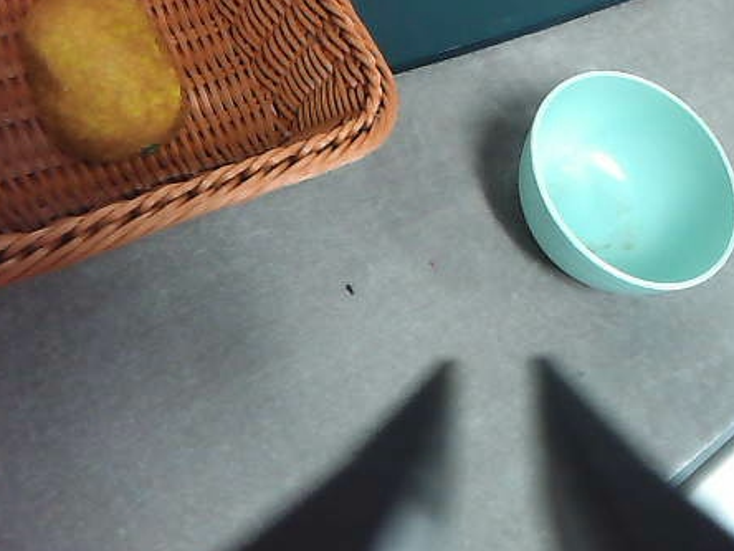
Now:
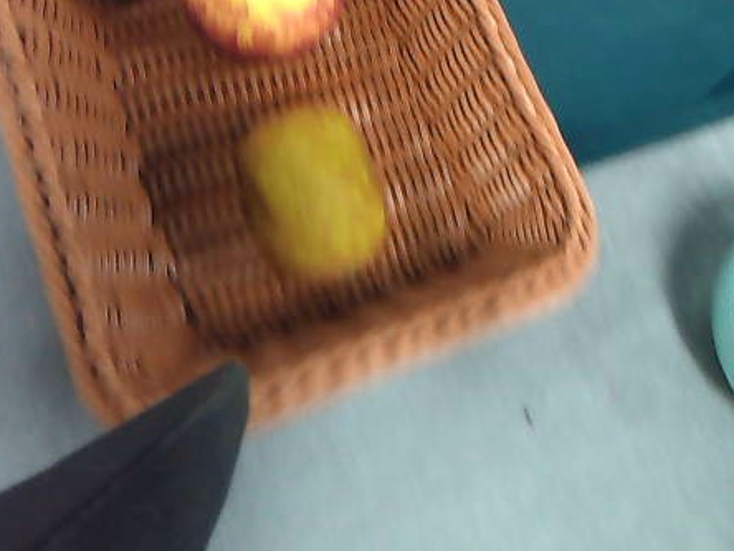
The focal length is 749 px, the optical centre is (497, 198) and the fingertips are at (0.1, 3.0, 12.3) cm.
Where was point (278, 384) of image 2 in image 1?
[66, 236]
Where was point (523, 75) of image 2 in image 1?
out of view
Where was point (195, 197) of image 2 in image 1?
out of view
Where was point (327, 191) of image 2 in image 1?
[114, 57]
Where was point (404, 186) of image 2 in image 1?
[207, 84]
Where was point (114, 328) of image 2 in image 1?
out of view
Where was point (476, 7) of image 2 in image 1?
out of view
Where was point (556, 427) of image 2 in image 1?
[377, 296]
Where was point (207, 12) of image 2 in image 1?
out of view
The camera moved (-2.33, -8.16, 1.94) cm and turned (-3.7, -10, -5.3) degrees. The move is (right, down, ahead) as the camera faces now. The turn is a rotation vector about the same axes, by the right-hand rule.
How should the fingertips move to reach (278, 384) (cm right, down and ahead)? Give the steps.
Same point in image 1: (66, 236)
Lens distortion: small
With the camera's turn undone = (66, 236) rotated by (3.7, 10, 5.3) degrees = (226, 155)
Shift in y = 155 - 384 = -229 px
Pixels from centre = 155 - 198 = -43 px
Depth = (focal length × move down - pixels from centre × move ahead) / shift = (749 × (-8.16) - (-43) × 1.94) / (-229) = (-6111.84 - (-83.42)) / (-229) = -6028.42 / (-229) = 26.3 cm
Right of the camera = (x - centre x) × depth / focal length = (278 - 497) × 26.3 / 749 = -7.7 cm
Down from the camera = (y - centre y) × depth / focal length = (384 - 198) × 26.3 / 749 = 6.5 cm
From the fingertips = (right, down, depth) - fingertips = (-7.7, 6.5, 26.3) - (0.1, 3.0, 12.3) = (-7.8, 3.5, 14.0) cm
Between the fingers? no
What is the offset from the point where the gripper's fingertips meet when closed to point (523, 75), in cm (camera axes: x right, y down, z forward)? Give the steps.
Same point in image 1: out of view, so can't triangulate
Depth ≈ 32.4 cm
Right of the camera = (x - centre x) × depth / focal length = (523 - 497) × 32.4 / 749 = 1.1 cm
Down from the camera = (y - centre y) × depth / focal length = (75 - 198) × 32.4 / 749 = -5.3 cm
From the fingertips = (right, down, depth) - fingertips = (1.1, -5.3, 32.4) - (0.1, 3.0, 12.3) = (1.0, -8.3, 20.1) cm
Between the fingers? no
